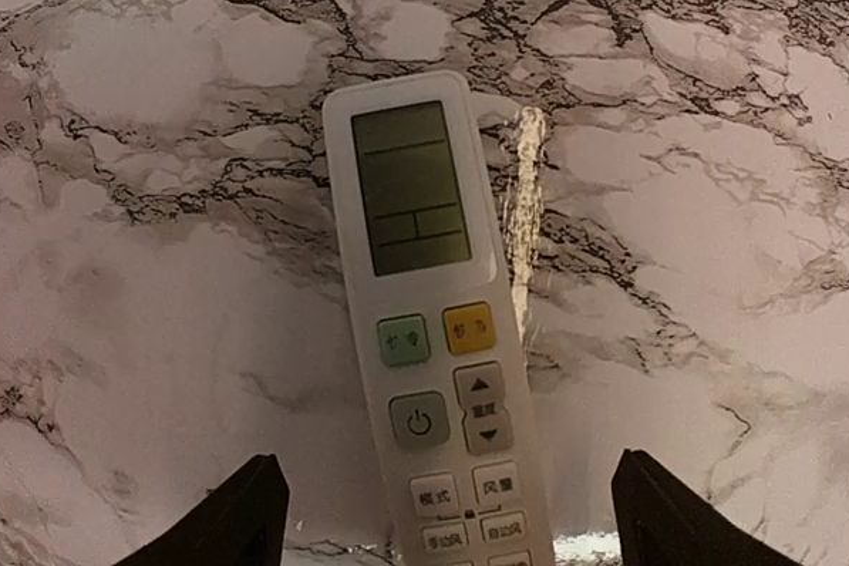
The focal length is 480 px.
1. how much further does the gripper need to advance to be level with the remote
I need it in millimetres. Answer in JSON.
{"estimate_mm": 18}
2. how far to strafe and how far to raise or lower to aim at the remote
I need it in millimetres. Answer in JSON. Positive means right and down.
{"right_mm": -2, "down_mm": -23}
